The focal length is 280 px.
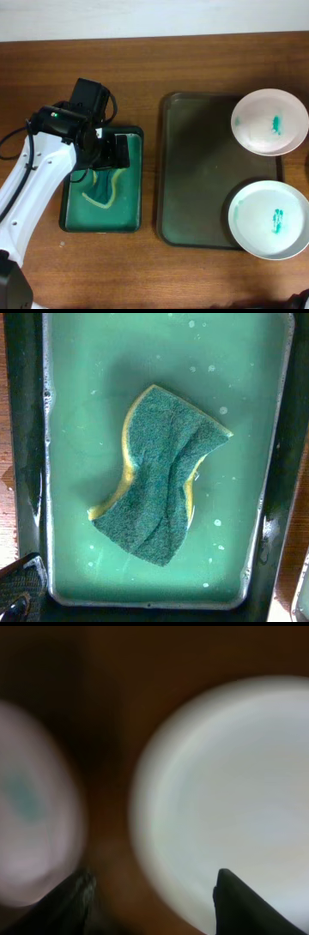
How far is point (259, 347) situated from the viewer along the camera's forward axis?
0.196 m

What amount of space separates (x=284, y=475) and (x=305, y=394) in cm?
6.1

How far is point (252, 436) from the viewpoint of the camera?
21.2 centimetres

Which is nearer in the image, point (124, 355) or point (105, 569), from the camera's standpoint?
point (124, 355)

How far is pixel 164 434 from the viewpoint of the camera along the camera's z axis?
7.73 inches

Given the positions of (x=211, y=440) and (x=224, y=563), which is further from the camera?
(x=224, y=563)

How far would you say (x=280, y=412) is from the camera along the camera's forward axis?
0.204 metres

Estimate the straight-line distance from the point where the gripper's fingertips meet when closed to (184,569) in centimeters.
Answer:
15.9

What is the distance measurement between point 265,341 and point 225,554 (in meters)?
0.174

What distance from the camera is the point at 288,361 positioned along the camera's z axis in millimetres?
196

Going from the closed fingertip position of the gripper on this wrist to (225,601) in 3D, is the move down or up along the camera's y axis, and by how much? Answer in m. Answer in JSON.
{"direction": "down", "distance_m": 0.089}

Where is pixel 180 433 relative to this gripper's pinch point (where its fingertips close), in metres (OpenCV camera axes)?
(0.009, -0.058, 0.102)

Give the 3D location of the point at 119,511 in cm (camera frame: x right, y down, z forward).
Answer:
(-2.5, 3.3, 21.1)

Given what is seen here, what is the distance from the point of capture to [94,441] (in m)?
0.220

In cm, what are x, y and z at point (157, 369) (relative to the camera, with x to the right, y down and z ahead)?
(0.3, -7.2, 20.4)

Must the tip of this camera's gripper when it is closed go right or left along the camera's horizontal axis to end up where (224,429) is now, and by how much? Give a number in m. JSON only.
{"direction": "right", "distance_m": 0.041}

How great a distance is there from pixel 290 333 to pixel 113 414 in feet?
0.470

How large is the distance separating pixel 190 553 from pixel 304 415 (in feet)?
0.472

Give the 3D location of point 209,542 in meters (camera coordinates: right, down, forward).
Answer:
(0.047, 0.064, 0.235)

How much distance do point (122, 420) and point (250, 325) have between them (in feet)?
0.382

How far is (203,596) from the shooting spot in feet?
0.815

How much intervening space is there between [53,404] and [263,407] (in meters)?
0.157

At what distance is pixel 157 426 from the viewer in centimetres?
19.5

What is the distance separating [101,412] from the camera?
0.214m
